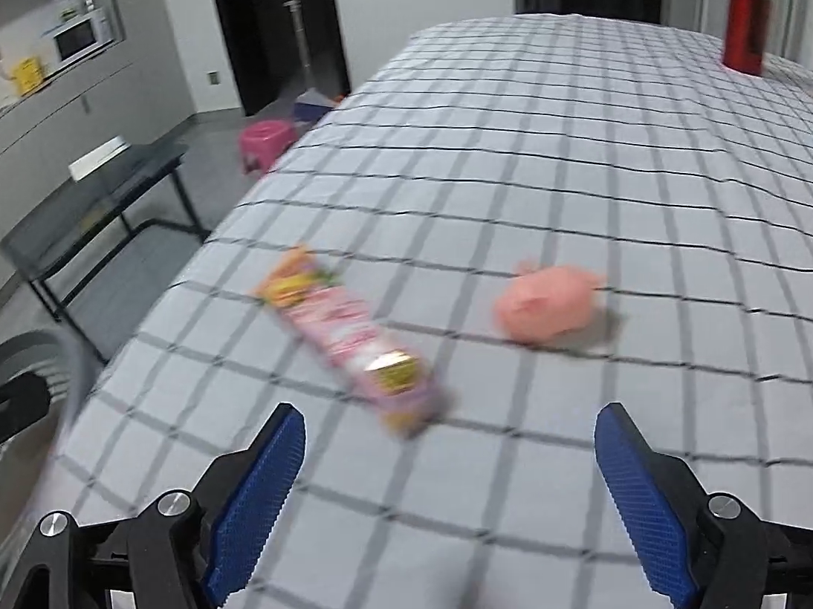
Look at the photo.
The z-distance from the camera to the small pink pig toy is 195 millimeters.
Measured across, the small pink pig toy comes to 46 millimeters.
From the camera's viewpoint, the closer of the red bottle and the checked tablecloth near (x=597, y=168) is the checked tablecloth.
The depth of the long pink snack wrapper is 198 millimeters.
